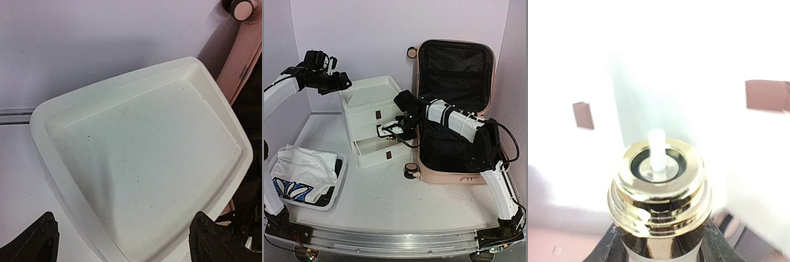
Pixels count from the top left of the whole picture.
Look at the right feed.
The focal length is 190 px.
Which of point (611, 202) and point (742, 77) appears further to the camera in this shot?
point (742, 77)

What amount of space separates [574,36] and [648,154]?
0.476 ft

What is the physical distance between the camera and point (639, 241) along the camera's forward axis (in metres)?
0.062

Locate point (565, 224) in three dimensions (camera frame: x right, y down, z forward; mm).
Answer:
(-110, 109, 182)

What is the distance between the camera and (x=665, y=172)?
0.220 ft

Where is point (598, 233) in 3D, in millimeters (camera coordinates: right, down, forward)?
(-76, 126, 200)

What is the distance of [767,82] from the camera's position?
100 mm

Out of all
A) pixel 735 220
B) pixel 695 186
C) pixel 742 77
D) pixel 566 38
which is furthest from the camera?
pixel 735 220

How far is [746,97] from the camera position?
4.65 inches

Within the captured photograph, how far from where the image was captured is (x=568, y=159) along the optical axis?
0.567 feet

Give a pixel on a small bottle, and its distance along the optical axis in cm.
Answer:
[657, 185], 6.3 cm

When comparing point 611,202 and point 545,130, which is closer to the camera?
point 611,202

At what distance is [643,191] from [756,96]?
9.5 centimetres

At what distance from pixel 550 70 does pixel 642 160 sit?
13.9 cm

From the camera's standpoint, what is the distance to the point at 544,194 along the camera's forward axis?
0.547 feet

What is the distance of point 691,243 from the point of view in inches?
2.47

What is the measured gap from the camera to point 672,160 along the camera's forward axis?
0.237 ft

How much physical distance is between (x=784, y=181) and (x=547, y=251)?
24.3cm
